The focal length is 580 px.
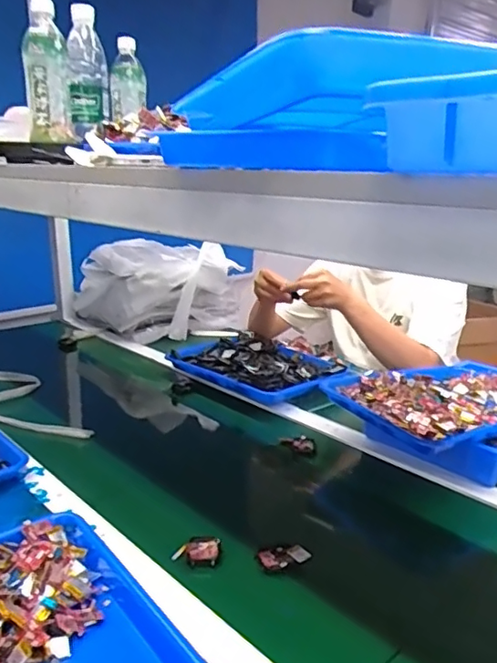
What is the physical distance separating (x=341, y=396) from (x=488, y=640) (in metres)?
0.38

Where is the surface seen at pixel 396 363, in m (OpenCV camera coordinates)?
(0.282, 0.061, 1.098)

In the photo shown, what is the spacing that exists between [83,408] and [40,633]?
113.5cm

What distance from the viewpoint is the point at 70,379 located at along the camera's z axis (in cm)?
160.0

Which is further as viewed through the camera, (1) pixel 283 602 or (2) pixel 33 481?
(2) pixel 33 481

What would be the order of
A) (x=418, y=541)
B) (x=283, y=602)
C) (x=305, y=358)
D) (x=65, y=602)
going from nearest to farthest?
1. (x=65, y=602)
2. (x=283, y=602)
3. (x=418, y=541)
4. (x=305, y=358)

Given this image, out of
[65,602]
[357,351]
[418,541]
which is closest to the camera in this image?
[65,602]

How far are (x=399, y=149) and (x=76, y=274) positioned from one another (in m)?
1.37

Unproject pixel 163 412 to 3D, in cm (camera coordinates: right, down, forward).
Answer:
(-20.8, 19.9, 140.6)

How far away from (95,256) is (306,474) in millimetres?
806

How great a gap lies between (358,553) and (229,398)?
13.70 inches

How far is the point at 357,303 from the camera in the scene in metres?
1.08

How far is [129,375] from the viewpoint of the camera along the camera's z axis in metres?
1.43

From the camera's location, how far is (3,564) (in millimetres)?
571

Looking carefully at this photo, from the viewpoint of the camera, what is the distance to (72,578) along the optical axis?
570mm

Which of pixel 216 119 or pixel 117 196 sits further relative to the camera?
pixel 117 196

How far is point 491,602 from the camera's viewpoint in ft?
2.54

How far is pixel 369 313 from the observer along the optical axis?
3.587 feet

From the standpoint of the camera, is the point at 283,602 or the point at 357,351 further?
the point at 357,351

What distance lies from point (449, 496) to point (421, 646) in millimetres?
218

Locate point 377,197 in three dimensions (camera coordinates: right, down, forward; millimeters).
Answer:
(75, -78, 336)

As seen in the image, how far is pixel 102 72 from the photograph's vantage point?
2.912 ft

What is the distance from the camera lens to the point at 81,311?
4.996ft
